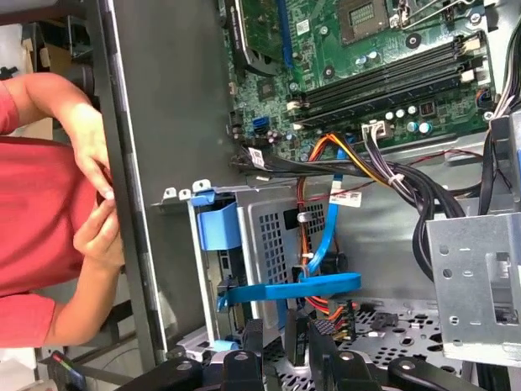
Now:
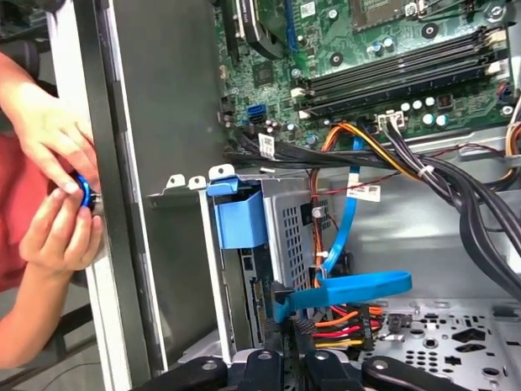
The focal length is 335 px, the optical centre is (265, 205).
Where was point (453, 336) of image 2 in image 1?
[432, 336]
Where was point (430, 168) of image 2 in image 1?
[400, 176]
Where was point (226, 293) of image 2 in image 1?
[210, 288]
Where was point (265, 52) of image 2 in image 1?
[259, 72]
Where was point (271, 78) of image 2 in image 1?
[273, 92]
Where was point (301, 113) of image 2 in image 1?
[294, 125]
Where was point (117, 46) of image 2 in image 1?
[123, 83]
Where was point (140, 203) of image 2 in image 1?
[143, 211]
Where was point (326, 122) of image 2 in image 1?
[319, 132]
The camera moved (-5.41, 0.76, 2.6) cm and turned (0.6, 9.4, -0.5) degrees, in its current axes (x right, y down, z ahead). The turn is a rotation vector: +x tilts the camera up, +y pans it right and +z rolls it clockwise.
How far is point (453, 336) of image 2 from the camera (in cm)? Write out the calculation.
Same point in image 1: (432, 336)
Lens distortion: small
With the camera's turn undone = (432, 336) rotated by (-0.6, -9.4, 0.5) degrees = (367, 333)
Disparity in x = 367 - 453 = -86 px
Pixels from centre = 367 - 265 = 102 px
Depth = (focal length * move right - pixels from centre * move ahead) / disparity = (335 * (-5.41) - 102 * 2.6) / (-86) = (-1812.35 - 265.2) / (-86) = -2077.55 / (-86) = 24.2 cm
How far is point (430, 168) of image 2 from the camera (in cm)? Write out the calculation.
Same point in image 1: (400, 176)
Lens distortion: small
With the camera's turn undone = (400, 176) rotated by (-0.6, -9.4, 0.5) degrees = (340, 182)
Disparity in x = 340 - 430 = -90 px
Pixels from centre = 340 - 265 = 75 px
Depth = (focal length * move right - pixels from centre * move ahead) / disparity = (335 * (-5.41) - 75 * 2.6) / (-90) = (-1812.35 - 195) / (-90) = -2007.35 / (-90) = 22.3 cm
